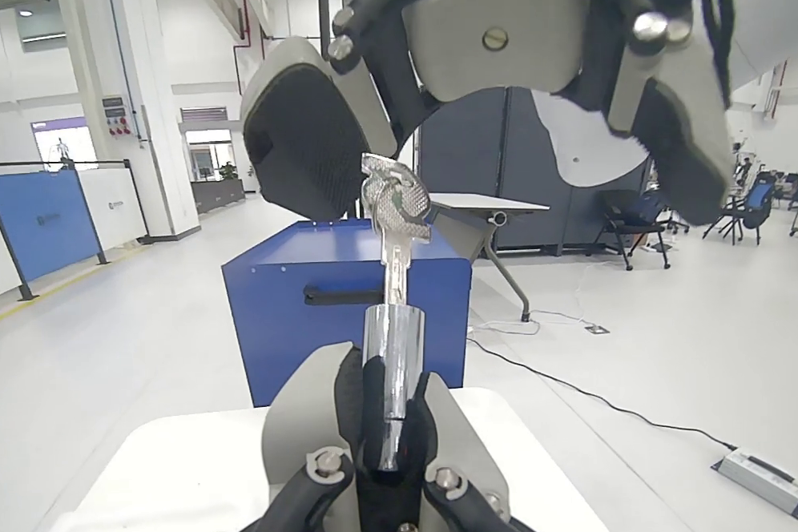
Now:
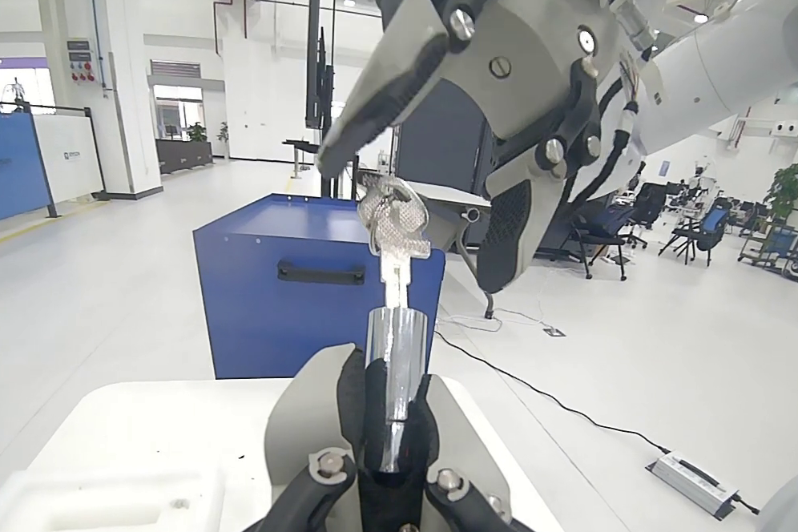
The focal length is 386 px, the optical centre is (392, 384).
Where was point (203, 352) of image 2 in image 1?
[240, 382]
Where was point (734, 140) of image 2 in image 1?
[770, 111]
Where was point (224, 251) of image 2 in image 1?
[252, 282]
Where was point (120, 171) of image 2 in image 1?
[161, 215]
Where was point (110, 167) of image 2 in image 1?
[152, 212]
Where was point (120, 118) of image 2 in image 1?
[157, 166]
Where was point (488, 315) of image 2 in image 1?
[524, 318]
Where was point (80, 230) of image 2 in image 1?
[128, 273]
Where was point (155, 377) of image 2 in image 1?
[201, 407]
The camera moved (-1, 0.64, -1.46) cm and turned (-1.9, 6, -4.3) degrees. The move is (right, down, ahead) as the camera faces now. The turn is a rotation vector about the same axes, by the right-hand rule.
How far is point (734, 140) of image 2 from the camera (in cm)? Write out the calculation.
Same point in image 1: (770, 111)
Lens distortion: too large to triangulate
Depth ≈ 539.6 cm
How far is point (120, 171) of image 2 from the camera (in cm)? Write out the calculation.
Same point in image 1: (161, 215)
Lens distortion: too large to triangulate
Depth ≈ 493.4 cm
